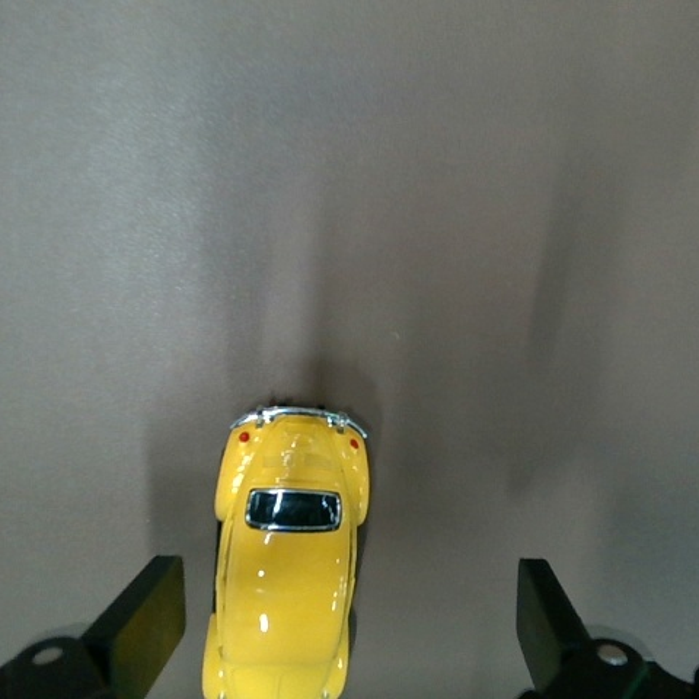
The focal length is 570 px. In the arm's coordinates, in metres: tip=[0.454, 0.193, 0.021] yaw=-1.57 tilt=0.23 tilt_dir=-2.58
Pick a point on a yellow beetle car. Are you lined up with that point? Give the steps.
Yellow beetle car: at (284, 575)
Where the gripper would land: (353, 569)
Error right in the picture ≈ -0.019 m
Error up in the picture ≈ 0.007 m
Picture right, in the arm's axes = (cos(yaw), sin(yaw)) = (cos(-1.57), sin(-1.57)) = (0.001, -1.000)
Picture up, in the arm's axes = (-sin(yaw), cos(yaw)) = (1.000, 0.001)
Move = error right × picture right + error up × picture up = -0.019 × (0.001, -1.000) + 0.007 × (1.000, 0.001) = (0.007, 0.019) m
Goal = tip + move = (0.454, 0.193) + (0.007, 0.019) = (0.461, 0.212) m
Distance to move = √(0.007² + 0.019²) = 0.02025 m
Lined up (within 0.02 m)? 0.02025 ≥ 0.02, so no
